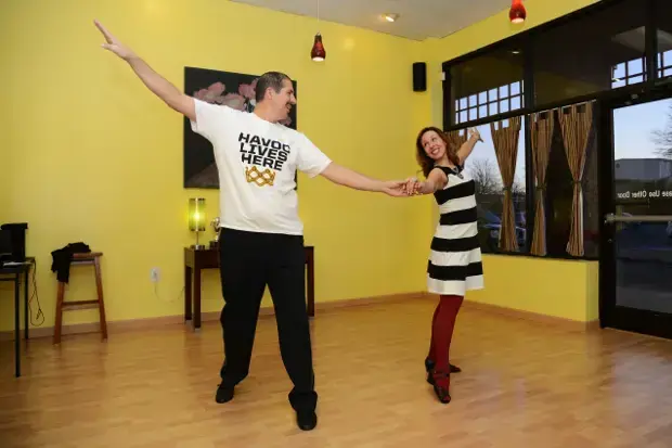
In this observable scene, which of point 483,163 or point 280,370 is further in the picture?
point 483,163

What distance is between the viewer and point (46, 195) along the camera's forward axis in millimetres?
4242

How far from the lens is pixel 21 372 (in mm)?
3209

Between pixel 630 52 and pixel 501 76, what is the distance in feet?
4.36

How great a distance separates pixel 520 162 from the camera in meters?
5.17

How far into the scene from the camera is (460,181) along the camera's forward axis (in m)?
2.69

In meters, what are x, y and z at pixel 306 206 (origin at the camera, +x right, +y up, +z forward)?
(-0.30, 0.18, 5.36)

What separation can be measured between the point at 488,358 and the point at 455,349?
285 mm

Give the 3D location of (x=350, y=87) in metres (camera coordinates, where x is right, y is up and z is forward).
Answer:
(0.16, 1.47, 5.66)

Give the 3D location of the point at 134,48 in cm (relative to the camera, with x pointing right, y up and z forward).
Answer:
(-175, 152, 456)

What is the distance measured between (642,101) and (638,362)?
6.93 feet

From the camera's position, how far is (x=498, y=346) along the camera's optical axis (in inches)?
151

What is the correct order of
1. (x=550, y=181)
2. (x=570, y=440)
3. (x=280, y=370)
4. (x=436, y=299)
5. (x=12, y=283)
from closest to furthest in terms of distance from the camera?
(x=570, y=440) → (x=280, y=370) → (x=12, y=283) → (x=550, y=181) → (x=436, y=299)

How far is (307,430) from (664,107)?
145 inches

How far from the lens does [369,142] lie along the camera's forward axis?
5.79m

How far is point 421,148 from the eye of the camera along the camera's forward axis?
9.30 feet

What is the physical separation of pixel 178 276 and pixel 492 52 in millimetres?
3859

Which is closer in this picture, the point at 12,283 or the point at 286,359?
the point at 286,359

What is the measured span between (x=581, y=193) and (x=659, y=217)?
70 cm

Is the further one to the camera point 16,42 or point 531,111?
point 531,111

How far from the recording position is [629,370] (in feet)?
10.5

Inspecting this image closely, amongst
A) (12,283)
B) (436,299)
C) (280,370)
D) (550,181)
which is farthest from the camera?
(436,299)

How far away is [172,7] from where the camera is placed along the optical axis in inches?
186
